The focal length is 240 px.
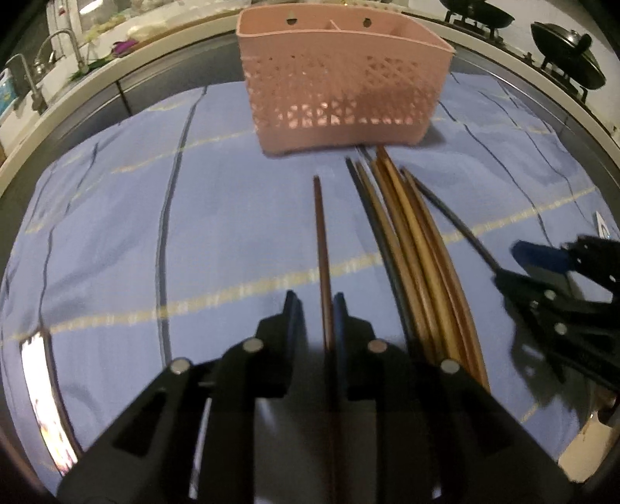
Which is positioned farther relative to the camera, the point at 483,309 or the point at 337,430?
the point at 483,309

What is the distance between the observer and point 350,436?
0.302ft

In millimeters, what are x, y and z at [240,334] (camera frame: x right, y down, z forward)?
(-39, 47, 117)

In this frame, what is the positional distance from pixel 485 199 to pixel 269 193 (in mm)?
185

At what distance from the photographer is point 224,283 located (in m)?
0.130

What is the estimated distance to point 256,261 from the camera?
138mm

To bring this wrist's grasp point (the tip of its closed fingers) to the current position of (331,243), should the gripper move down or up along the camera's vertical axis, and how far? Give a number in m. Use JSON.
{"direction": "up", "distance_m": 0.036}

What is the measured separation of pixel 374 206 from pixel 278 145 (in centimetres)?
8.9

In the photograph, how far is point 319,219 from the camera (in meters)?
0.155

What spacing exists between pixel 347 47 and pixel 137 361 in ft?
0.771

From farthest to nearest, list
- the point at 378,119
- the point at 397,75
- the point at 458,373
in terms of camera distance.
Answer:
1. the point at 378,119
2. the point at 397,75
3. the point at 458,373

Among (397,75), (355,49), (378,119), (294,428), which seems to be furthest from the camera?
(378,119)

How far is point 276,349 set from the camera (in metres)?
0.079

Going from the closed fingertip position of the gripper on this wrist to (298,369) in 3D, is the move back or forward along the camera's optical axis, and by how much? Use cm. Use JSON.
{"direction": "back", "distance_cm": 2.1}

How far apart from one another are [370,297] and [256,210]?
92 mm

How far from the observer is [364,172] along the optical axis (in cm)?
17.5

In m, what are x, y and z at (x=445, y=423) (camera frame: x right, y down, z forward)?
(0.039, 0.052, 0.047)

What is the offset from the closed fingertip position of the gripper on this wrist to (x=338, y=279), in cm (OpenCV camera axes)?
(1.4, -1.5, 0.4)

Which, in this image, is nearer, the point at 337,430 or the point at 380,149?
the point at 337,430

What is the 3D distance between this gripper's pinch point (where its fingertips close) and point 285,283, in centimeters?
2.1

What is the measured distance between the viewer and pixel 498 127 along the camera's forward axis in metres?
0.243

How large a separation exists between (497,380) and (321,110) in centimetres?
22.7

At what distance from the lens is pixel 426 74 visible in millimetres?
134

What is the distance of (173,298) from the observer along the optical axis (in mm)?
123

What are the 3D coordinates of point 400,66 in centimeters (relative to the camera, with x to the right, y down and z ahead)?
(6.2, -12.9, 12.8)

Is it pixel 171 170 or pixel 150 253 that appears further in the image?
pixel 171 170

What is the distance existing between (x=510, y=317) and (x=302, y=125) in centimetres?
21.1
